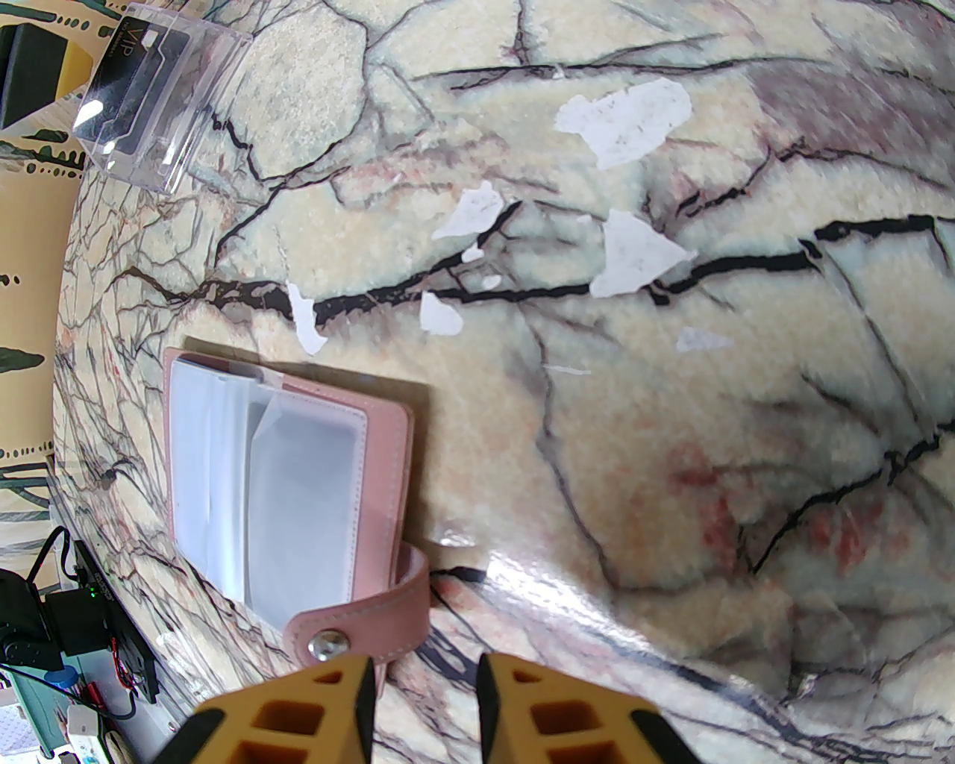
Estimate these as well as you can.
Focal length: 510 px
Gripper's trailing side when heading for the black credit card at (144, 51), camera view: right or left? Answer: Right
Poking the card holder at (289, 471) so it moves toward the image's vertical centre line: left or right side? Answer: Left
